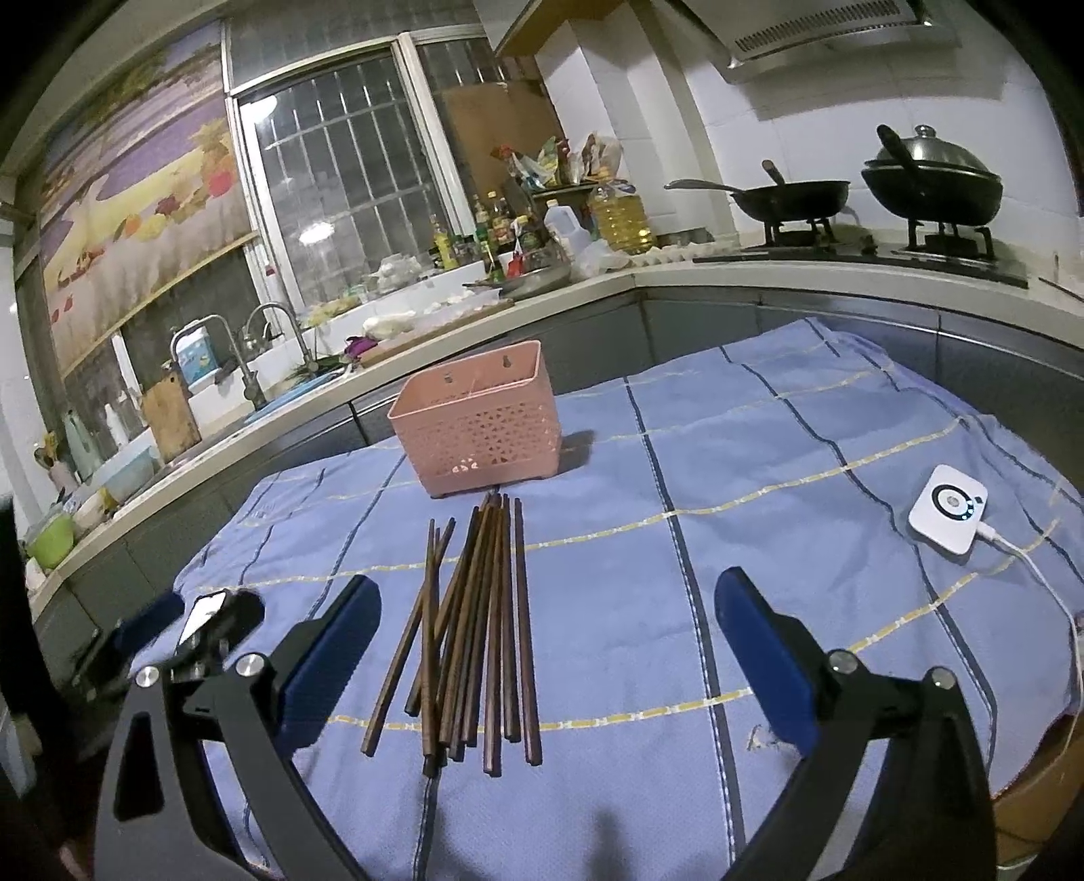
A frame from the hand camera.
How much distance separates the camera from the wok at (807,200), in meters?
0.616 meters or so.
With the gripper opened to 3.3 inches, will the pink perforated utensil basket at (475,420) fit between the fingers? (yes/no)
No.
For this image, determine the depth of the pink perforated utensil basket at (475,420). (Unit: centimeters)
It's 39.8 centimeters away.
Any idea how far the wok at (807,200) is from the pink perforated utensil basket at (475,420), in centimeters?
About 82.8 centimeters apart.
